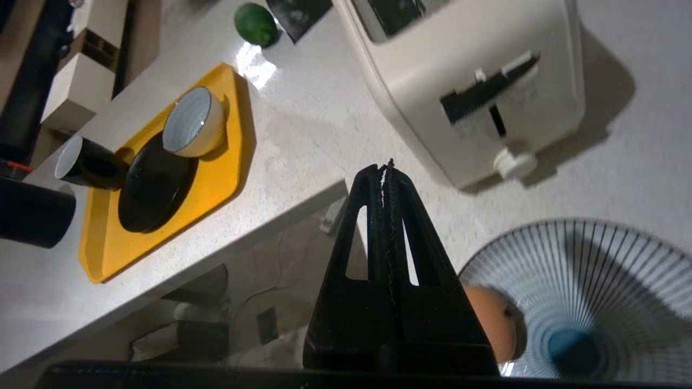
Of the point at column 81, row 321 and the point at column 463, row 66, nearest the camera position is the point at column 463, row 66.
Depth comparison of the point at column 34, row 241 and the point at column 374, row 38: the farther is the point at column 34, row 241.
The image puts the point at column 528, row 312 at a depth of 26.1 cm.
